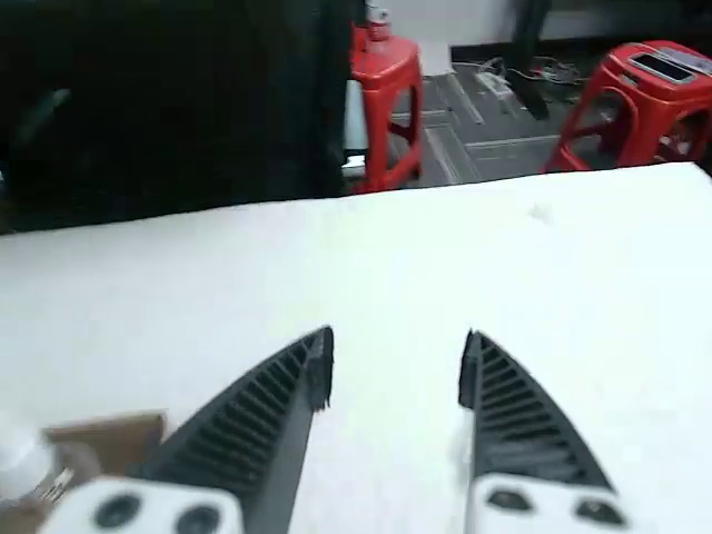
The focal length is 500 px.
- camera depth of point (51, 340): 400 mm
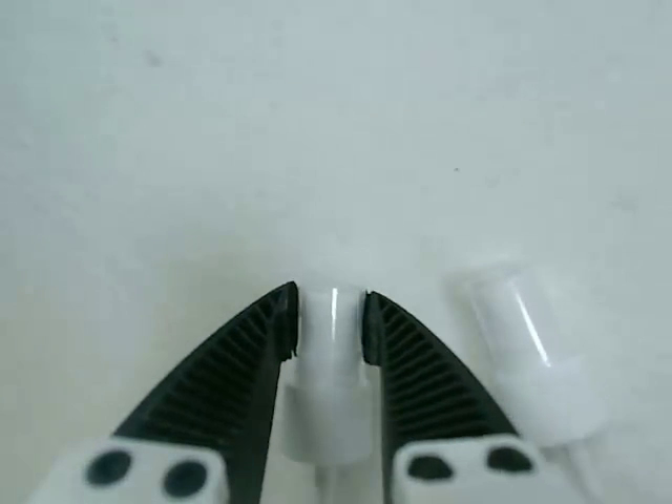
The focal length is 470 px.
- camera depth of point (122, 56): 187 mm
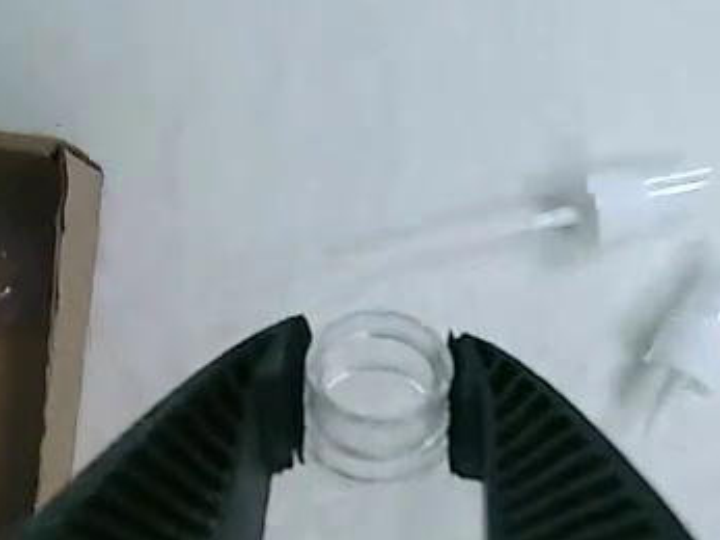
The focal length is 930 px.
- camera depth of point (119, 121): 297 mm
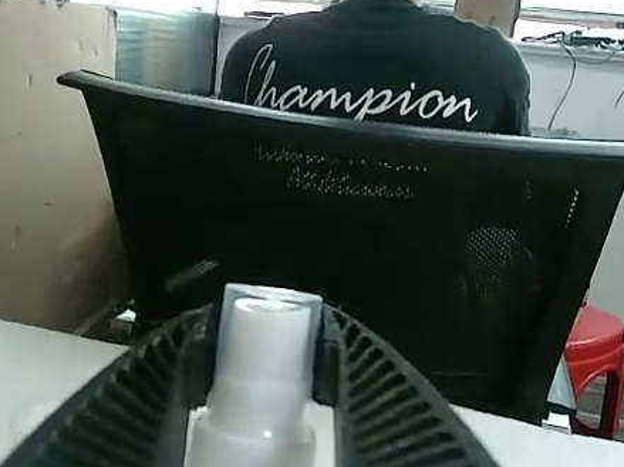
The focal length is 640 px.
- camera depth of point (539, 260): 537 mm
